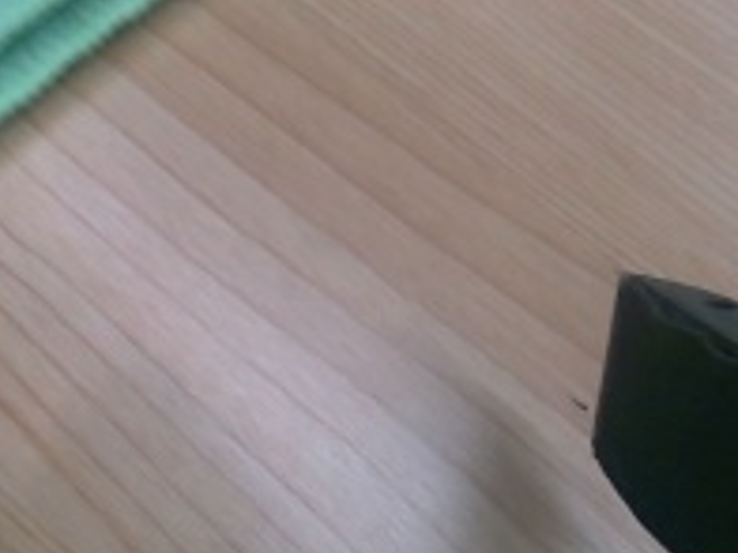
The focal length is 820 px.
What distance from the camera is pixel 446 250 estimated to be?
0.135 m

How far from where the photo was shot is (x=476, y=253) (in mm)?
136

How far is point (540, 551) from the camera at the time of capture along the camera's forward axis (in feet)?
0.384

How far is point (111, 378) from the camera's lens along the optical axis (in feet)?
0.379

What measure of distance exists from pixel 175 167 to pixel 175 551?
6.1cm

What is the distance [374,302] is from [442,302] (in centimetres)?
1.1

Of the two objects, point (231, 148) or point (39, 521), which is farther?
point (231, 148)

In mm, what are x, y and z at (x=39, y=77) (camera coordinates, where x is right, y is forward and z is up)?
(-56, 132, 34)

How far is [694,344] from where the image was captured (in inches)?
3.34

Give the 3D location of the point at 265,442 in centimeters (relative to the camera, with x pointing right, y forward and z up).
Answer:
(-1.5, 11.6, -2.4)

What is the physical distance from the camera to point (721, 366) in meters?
0.082

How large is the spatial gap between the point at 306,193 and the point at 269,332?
26 millimetres

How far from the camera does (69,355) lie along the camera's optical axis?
0.380ft

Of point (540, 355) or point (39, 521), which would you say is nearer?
point (39, 521)

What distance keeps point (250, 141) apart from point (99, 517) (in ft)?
0.216

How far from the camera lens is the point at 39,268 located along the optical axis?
0.121 metres

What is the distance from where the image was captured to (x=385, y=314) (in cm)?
12.8

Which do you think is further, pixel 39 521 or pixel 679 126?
pixel 679 126

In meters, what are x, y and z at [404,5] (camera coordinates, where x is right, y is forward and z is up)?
(0.006, 0.157, 0.051)

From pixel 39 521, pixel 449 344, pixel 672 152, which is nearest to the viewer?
pixel 39 521

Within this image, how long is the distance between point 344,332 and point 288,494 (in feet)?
0.085

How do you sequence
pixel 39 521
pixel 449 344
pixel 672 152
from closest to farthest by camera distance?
pixel 39 521
pixel 449 344
pixel 672 152

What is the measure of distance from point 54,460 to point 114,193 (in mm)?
44
